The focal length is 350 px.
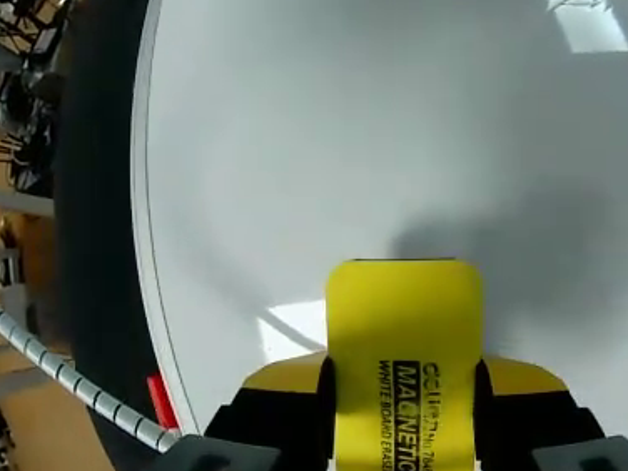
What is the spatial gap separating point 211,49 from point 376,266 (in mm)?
197

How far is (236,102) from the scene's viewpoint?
0.200 meters

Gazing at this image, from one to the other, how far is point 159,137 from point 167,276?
9.0 cm

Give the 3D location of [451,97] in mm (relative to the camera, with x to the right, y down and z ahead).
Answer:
(70, -72, 163)

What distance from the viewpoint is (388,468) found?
9.1cm

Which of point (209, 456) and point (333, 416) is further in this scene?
point (333, 416)

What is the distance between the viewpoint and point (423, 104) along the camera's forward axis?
167 mm

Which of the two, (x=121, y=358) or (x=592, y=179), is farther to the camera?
(x=121, y=358)

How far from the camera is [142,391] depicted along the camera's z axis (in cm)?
21.6

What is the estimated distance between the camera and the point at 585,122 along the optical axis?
14.0cm

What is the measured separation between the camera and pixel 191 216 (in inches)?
8.05

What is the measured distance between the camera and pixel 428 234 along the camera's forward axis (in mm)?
164

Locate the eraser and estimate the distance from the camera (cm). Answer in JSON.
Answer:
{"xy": [405, 358], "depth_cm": 9.4}

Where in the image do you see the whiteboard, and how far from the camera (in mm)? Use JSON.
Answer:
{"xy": [496, 82], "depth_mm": 156}

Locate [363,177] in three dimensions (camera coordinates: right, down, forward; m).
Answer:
(0.025, -0.029, 0.175)

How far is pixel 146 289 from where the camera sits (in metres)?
0.214

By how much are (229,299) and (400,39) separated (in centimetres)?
17.5

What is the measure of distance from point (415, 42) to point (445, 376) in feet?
0.561

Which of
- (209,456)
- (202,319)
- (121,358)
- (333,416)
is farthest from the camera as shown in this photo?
(121,358)
